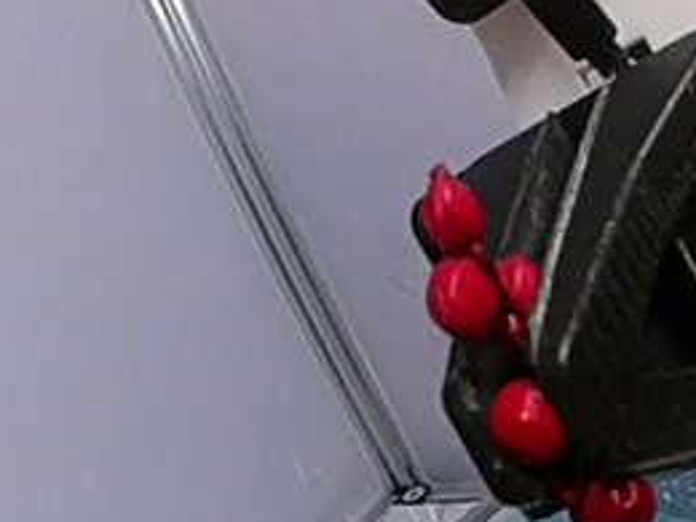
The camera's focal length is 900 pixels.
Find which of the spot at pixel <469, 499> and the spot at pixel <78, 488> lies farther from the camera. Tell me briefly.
The spot at pixel <469, 499> is deeper.
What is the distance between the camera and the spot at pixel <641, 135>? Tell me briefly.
The spot at pixel <641, 135> sits about 114 millimeters away.
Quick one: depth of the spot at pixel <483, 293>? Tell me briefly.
The depth is 90 millimeters.
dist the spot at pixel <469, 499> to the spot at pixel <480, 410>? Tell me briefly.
I get 852 millimeters.
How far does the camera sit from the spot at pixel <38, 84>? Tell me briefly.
I'd estimate 789 millimeters.
